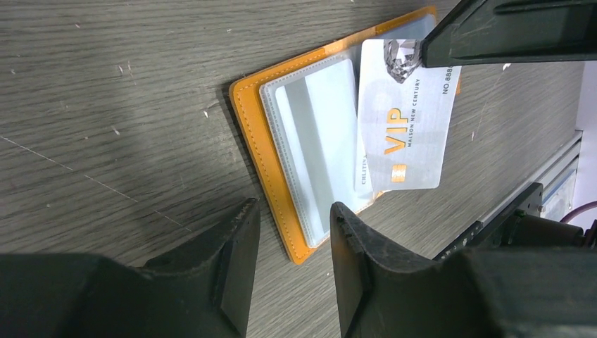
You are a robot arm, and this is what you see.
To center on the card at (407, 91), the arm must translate right.
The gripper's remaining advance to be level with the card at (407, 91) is 2.3 in.
